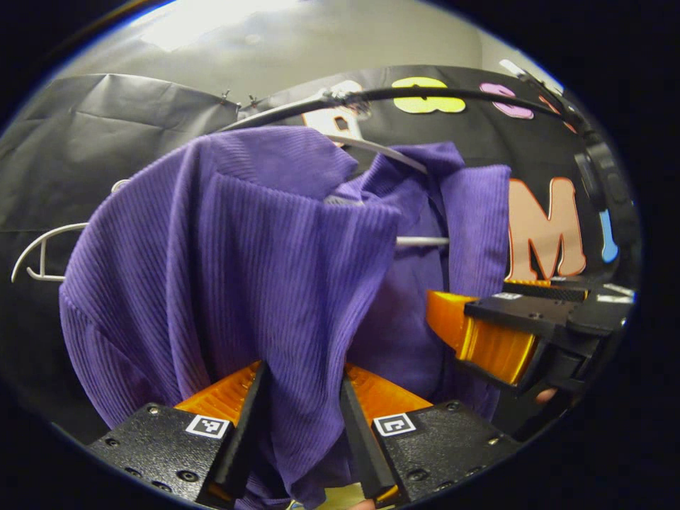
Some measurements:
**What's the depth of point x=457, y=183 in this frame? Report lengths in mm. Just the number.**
161

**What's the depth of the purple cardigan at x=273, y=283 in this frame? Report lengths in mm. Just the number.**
117

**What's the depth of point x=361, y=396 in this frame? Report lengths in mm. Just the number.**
91

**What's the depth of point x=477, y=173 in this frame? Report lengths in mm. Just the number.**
141

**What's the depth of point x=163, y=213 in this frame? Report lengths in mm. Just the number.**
92

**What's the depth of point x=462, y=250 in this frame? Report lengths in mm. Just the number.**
152

